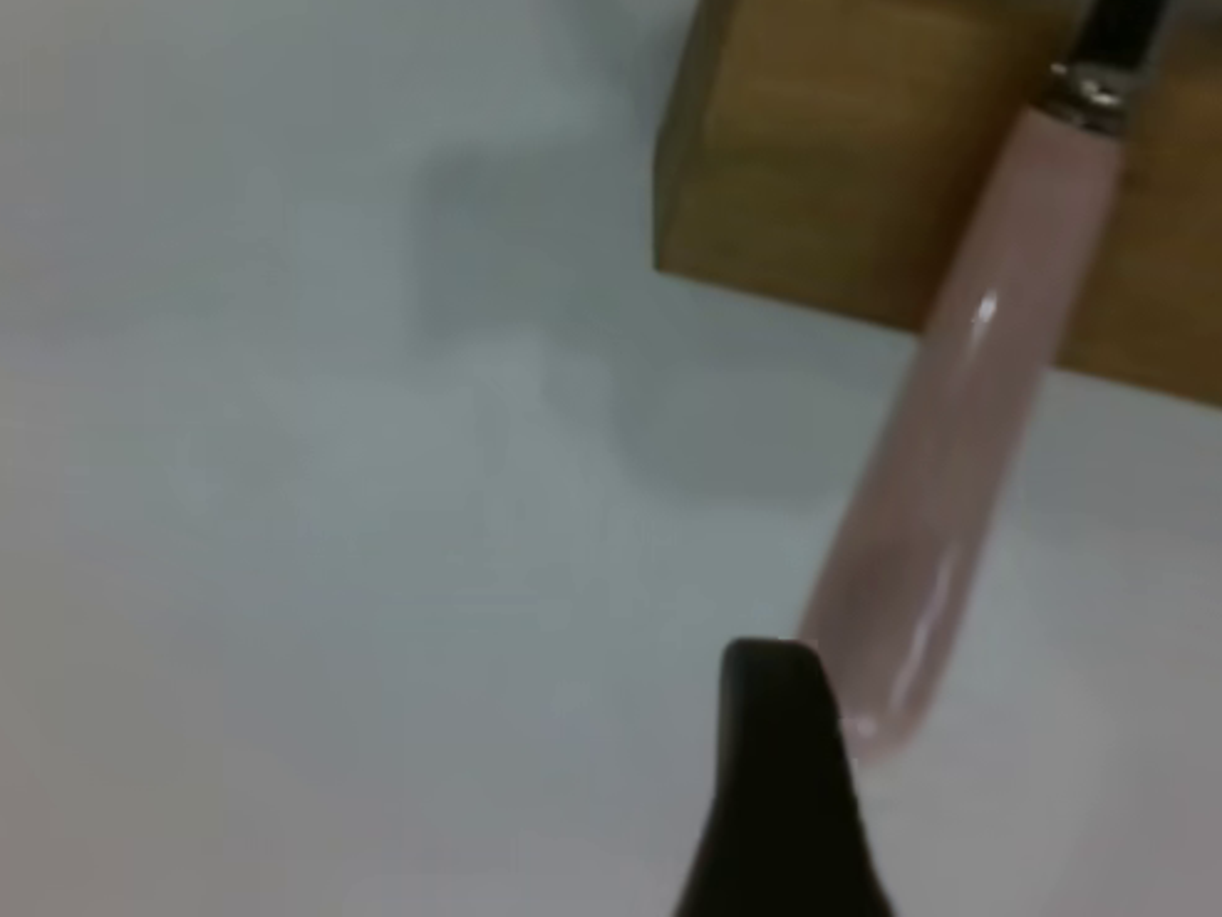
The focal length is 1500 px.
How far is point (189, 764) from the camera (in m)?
0.207
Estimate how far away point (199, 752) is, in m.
0.206
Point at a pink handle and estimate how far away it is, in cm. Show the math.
Position in the image: (883, 613)
Opposite edges: (895, 413), (1012, 456)
Apparent size = sqrt((1012 - 895)**2 + (456 - 413)**2) = 125 px
Actual size ~ 1.1 cm
Depth = focal length * actual size / apparent size = 1500 * 1.1 / 125 = 13.2 cm
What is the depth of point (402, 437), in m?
0.183
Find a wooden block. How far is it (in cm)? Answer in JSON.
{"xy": [873, 35], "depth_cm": 13.3}
